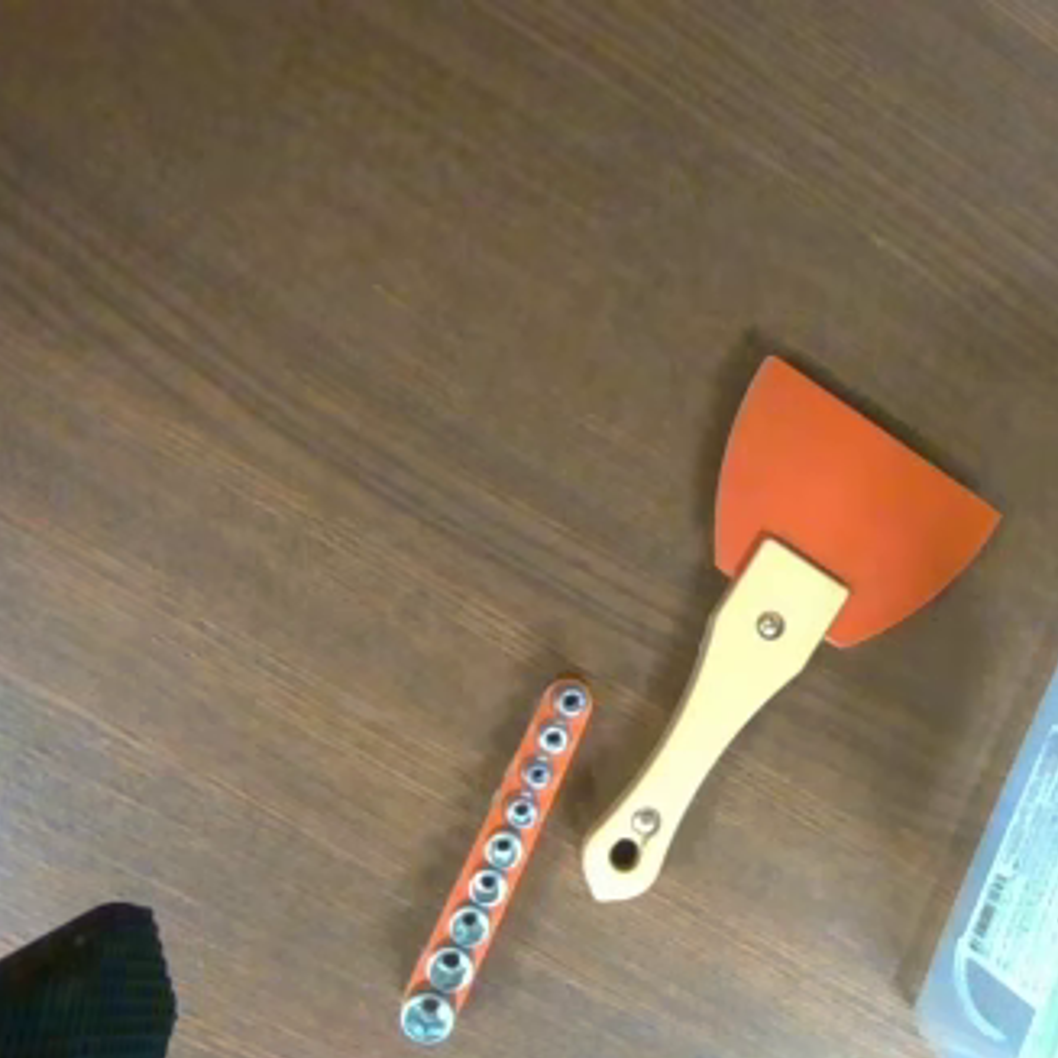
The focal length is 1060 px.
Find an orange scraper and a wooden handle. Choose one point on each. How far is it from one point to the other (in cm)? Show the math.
Orange scraper: pixel (852, 529), depth: about 35.6 cm
Wooden handle: pixel (774, 616), depth: about 35.2 cm
Difference across the image: about 4.0 cm
Depth difference = 35.6 - 35.2 = 0.4 cm
Total distance = sqrt(difference across the image^2 + depth difference^2) = sqrt(4.0^2 + 0.4^2) = 4.0 cm
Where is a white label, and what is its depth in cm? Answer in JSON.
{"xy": [1033, 917], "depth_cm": 30.8}
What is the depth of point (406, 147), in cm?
35.4
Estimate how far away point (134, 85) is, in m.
0.341
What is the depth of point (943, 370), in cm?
37.8
